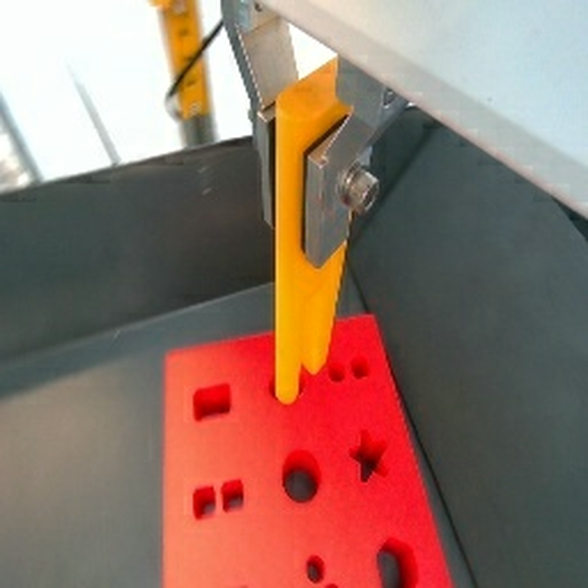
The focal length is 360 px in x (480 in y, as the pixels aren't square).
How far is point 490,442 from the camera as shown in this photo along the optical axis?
337mm

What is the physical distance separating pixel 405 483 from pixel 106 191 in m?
0.359

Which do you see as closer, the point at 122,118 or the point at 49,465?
the point at 49,465

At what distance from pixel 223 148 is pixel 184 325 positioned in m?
0.171

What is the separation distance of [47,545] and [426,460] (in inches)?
14.96

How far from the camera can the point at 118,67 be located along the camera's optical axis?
0.682 metres

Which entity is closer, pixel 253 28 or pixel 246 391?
pixel 253 28

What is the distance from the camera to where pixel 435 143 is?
429 mm

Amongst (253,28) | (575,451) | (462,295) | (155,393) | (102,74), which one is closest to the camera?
(253,28)

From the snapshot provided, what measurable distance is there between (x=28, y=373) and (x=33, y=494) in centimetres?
11.0

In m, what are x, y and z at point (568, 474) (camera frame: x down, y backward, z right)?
(0.112, -0.294, 0.232)

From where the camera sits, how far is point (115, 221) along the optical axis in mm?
379

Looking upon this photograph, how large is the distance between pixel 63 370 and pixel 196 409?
180 mm

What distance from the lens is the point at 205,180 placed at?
388 millimetres

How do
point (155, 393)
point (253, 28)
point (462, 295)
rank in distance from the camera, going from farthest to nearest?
point (155, 393), point (462, 295), point (253, 28)

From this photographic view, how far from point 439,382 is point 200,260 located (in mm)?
290

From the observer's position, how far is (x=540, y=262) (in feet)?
1.087

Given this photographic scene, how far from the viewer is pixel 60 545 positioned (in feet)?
1.100

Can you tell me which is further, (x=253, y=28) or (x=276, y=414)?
(x=276, y=414)

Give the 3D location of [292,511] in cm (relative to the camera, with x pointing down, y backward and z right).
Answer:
(14.1, -30.9, 0.5)

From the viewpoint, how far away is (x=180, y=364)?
36.8 centimetres

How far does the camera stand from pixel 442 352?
1.259 feet

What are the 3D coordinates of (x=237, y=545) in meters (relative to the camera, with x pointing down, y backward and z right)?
(0.157, -0.296, -0.041)
